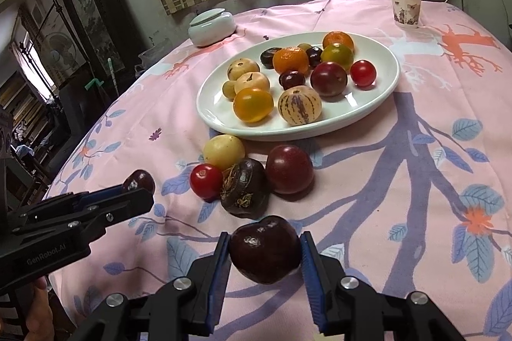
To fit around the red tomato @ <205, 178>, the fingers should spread twenty-nine millimetres.
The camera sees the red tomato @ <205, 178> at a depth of one hundred ninety-three millimetres.
